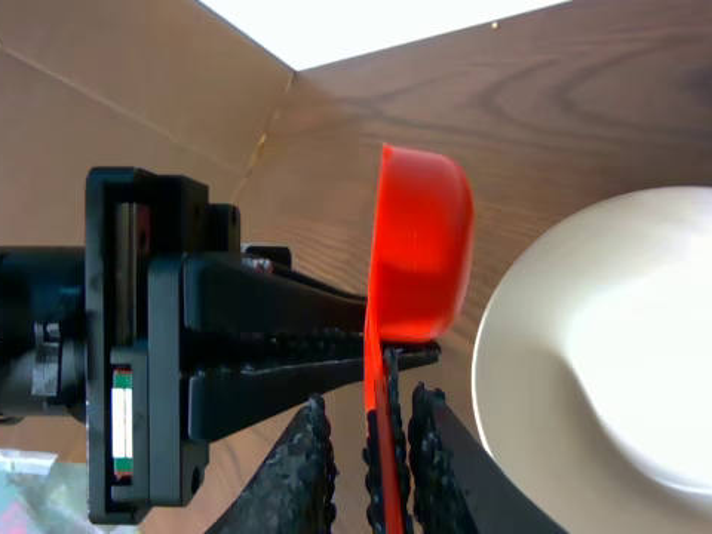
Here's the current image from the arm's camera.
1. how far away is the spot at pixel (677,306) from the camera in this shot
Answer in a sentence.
The distance from the camera to the spot at pixel (677,306) comes out to 254 mm.
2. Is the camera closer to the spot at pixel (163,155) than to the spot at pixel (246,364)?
nope
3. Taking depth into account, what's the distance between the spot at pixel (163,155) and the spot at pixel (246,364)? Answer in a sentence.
A straight line from the spot at pixel (163,155) to the spot at pixel (246,364) would be 755 mm long.
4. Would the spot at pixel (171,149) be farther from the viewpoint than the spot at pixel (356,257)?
yep
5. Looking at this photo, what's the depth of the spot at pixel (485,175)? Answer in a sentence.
The camera is separated from the spot at pixel (485,175) by 447 mm.
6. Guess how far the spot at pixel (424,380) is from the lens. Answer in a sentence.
The distance from the camera to the spot at pixel (424,380) is 416 mm.
